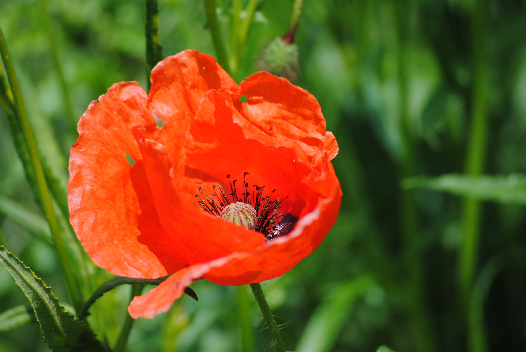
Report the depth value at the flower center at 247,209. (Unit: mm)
198mm
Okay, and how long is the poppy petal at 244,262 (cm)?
4.8cm
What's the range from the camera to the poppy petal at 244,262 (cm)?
15.1cm
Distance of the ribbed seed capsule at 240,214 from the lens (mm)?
197mm
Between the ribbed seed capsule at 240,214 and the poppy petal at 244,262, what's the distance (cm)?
4.6cm
